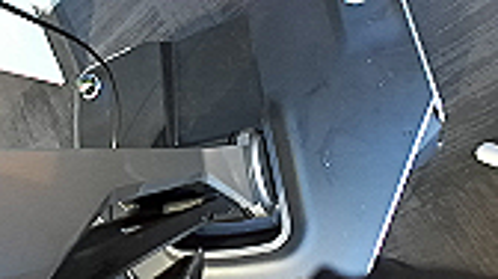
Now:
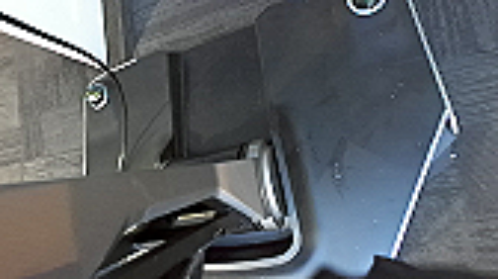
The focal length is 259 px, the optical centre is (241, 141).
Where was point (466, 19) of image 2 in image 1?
out of view
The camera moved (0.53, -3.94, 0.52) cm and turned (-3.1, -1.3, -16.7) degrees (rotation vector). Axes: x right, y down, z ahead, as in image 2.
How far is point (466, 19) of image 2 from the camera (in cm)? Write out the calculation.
Same point in image 1: out of view, so can't triangulate
Depth by eye ~ 57.6 cm
